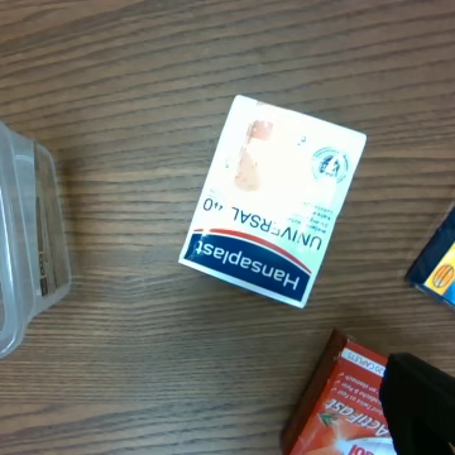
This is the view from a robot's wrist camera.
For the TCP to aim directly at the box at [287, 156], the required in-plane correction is 6 cm right and 1 cm up.
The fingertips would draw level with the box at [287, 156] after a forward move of 16 cm.
